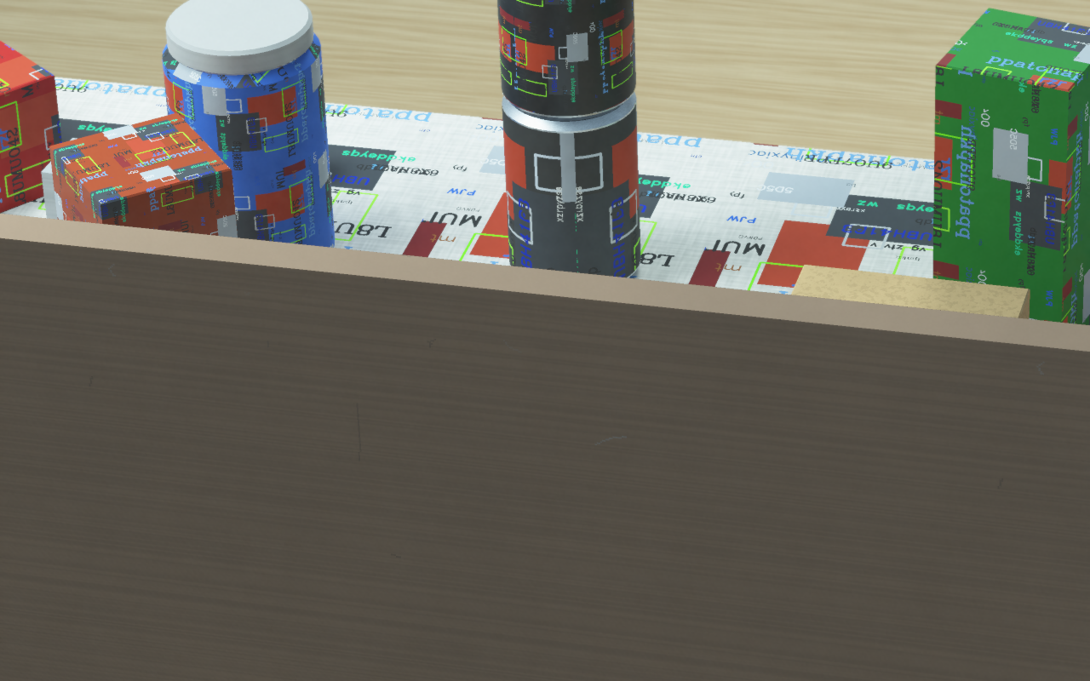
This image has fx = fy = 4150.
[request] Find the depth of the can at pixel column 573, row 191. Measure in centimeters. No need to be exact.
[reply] 228
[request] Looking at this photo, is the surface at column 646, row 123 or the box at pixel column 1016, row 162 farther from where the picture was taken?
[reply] surface at column 646, row 123
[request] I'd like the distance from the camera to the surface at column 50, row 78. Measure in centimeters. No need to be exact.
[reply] 240
